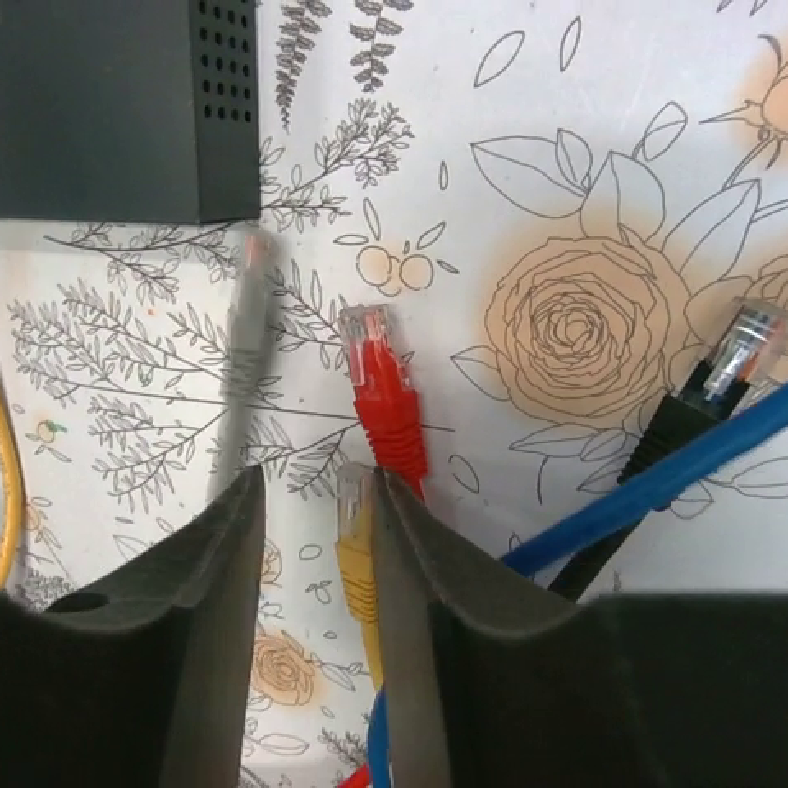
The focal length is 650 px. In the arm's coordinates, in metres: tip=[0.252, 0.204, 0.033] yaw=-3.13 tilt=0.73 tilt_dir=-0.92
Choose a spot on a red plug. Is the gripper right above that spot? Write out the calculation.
Red plug: at (386, 401)
Going straight down, the gripper lands at: (360, 451)
Offset right in the image: about 0.011 m
Offset up in the image: about 0.018 m
Image right, in the arm's axes = (cos(yaw), sin(yaw)) = (cos(-3.13), sin(-3.13)) = (-1.000, -0.012)
Image up, in the arm's axes = (-sin(yaw), cos(yaw)) = (0.012, -1.000)
Move = offset right * image right + offset up * image up = 0.011 * (-1.000, -0.012) + 0.018 * (0.012, -1.000) = (-0.011, -0.018) m
New position = tip + move = (0.252, 0.204) + (-0.011, -0.018) = (0.241, 0.186) m
Distance to move = sqrt((-0.011)^2 + (-0.018)^2) = 0.021 m
Lined up (within 0.02 m)? 0.021 >= 0.02, so no
